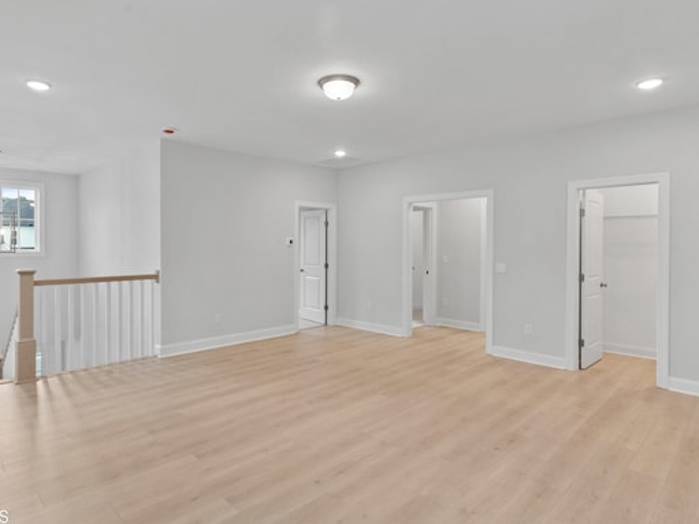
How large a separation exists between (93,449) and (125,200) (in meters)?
4.22

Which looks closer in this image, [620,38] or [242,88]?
[620,38]

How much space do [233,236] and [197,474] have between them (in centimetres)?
379

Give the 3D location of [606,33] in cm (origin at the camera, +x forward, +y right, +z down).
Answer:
(273, 159, -142)

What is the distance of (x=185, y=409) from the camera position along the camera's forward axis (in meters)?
3.54

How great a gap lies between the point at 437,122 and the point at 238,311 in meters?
3.59

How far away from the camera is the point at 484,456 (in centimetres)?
290

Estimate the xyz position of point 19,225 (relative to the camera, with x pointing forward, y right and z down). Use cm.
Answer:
(723, -586, -66)

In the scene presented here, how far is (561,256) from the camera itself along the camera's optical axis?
497 centimetres

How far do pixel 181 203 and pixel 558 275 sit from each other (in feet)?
15.1

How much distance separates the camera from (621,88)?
12.0 feet

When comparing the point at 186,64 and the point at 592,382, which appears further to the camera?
the point at 592,382

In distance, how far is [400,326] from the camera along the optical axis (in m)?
6.60

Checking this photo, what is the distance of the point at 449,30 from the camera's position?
2629 millimetres

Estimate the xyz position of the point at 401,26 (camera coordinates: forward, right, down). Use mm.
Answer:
(2561, 308, -1414)

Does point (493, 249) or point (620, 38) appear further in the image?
point (493, 249)

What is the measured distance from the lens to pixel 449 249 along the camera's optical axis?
7584mm

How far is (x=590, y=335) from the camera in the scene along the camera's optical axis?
5.16 metres

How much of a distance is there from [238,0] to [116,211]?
201 inches

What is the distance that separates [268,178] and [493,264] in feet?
11.0

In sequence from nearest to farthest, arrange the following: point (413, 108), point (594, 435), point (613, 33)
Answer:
point (613, 33), point (594, 435), point (413, 108)

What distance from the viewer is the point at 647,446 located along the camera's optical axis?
10.2ft

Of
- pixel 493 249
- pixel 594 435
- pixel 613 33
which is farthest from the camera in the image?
pixel 493 249
